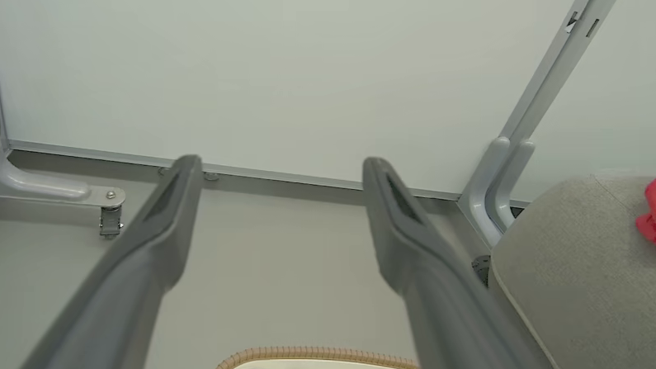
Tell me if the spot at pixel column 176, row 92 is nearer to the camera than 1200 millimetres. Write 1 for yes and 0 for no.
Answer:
1
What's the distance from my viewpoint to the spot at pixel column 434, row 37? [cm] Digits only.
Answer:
70.5
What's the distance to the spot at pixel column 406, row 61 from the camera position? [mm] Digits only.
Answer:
723
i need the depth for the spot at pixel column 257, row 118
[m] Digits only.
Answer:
0.726
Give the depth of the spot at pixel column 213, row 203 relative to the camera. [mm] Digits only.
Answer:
798
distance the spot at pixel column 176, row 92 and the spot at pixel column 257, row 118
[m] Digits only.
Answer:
0.153
